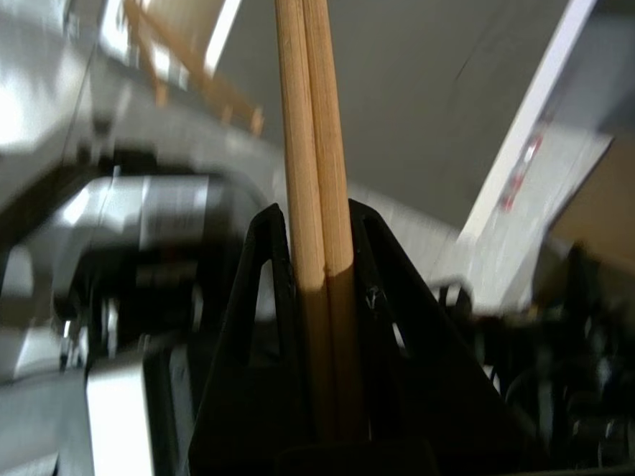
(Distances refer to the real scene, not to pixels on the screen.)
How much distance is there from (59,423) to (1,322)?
29.0 cm

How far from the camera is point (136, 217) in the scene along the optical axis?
0.672 metres

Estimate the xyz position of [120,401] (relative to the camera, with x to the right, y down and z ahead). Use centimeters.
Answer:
(-18.1, 15.0, 41.7)

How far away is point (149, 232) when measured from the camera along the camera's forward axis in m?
0.682

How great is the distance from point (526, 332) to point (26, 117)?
84.2 centimetres

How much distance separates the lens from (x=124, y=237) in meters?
0.657

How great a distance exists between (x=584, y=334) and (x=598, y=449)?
0.136 meters

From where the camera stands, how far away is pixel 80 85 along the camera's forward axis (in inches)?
31.09

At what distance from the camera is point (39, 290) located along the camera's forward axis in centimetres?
60.4

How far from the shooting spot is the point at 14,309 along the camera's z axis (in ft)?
1.964

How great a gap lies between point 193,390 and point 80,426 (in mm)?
105

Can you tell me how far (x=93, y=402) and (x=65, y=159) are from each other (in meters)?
0.558

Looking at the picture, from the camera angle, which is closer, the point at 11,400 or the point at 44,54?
the point at 11,400

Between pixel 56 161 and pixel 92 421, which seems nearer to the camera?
pixel 92 421

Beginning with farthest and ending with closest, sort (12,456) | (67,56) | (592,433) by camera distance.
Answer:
(67,56), (592,433), (12,456)

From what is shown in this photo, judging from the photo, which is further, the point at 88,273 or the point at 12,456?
the point at 88,273

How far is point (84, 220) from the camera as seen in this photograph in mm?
609

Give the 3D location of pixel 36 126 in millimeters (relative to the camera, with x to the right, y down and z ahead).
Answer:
(-481, -191, 770)

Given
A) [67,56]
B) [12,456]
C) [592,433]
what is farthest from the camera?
[67,56]

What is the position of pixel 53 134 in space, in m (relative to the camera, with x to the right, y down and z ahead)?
(-0.461, -0.181, 0.789)

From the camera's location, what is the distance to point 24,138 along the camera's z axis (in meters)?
0.764

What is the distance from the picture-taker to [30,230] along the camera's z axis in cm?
58.8

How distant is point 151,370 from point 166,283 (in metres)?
0.298
